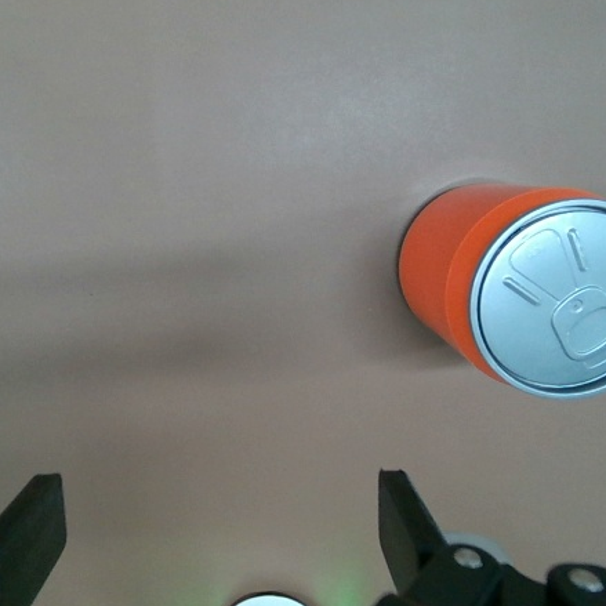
the can near (537, 298) lateral side vs the fingertips: right
approach-axis distance from fingertips to the can near (537, 298) (m): 0.264
Up/down (gripper camera) from the gripper's centerline to the can near (537, 298): up
